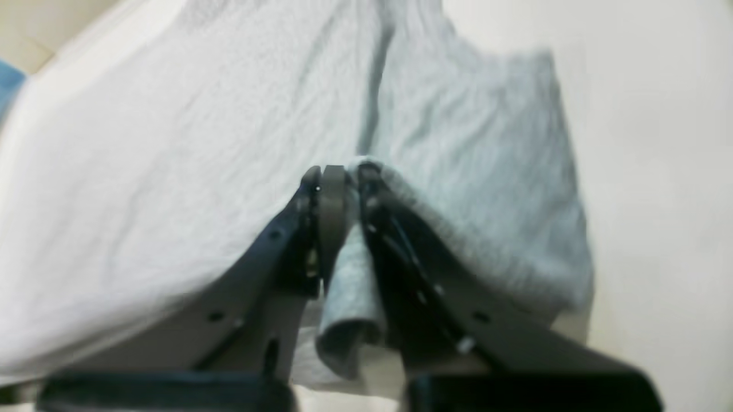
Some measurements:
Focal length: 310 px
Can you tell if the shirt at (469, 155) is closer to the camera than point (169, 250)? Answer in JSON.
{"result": true}
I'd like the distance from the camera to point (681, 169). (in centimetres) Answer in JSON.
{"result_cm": 15.9}
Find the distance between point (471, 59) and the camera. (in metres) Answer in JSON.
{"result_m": 0.231}
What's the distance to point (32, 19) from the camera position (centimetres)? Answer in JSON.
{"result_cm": 53.5}
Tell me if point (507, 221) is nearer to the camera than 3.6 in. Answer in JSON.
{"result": false}
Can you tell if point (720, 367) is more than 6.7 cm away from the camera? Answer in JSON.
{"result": true}
